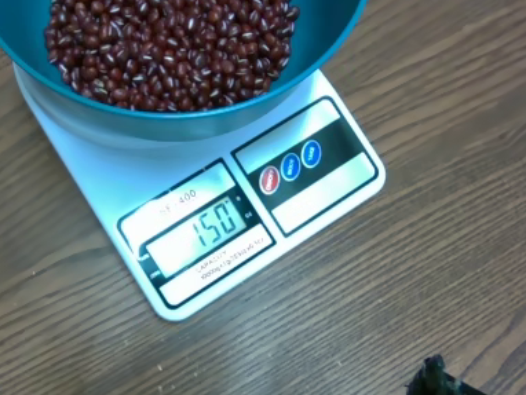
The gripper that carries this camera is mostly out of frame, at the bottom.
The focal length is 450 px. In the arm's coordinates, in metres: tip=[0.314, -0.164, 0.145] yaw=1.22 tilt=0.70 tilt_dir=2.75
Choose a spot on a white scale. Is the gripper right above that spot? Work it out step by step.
White scale: at (208, 204)
Where the gripper would land: (192, 361)
Offset right in the picture: about 0.007 m
Offset up in the picture: about 0.082 m
Picture right, in the arm's axes = (cos(yaw), sin(yaw)) = (cos(1.22), sin(1.22)) = (0.344, 0.939)
Picture up, in the arm's axes = (-sin(yaw), cos(yaw)) = (-0.939, 0.344)
Move = offset right * picture right + offset up * picture up = 0.007 * (0.344, 0.939) + 0.082 * (-0.939, 0.344) = (-0.075, 0.035) m
Target = tip + move = (0.314, -0.164) + (-0.075, 0.035) = (0.239, -0.129) m
Length of the move = sqrt((-0.075)^2 + 0.035^2) = 0.083 m
Lined up (within 0.02 m)? 0.083 >= 0.02, so no
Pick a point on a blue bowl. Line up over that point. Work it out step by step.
Blue bowl: at (13, 3)
Where the gripper would land: (192, 361)
Offset right in the picture: about -0.084 m
Offset up in the picture: about 0.158 m
Picture right, in the arm's axes = (cos(yaw), sin(yaw)) = (cos(1.22), sin(1.22)) = (0.344, 0.939)
Picture up, in the arm's axes = (-sin(yaw), cos(yaw)) = (-0.939, 0.344)
Move = offset right * picture right + offset up * picture up = -0.084 * (0.344, 0.939) + 0.158 * (-0.939, 0.344) = (-0.177, -0.025) m
Target = tip + move = (0.314, -0.164) + (-0.177, -0.025) = (0.137, -0.189) m
Length of the move = sqrt((-0.177)^2 + (-0.025)^2) = 0.179 m
Lined up before moving (within 0.02 m)? 0.179 >= 0.02, so no
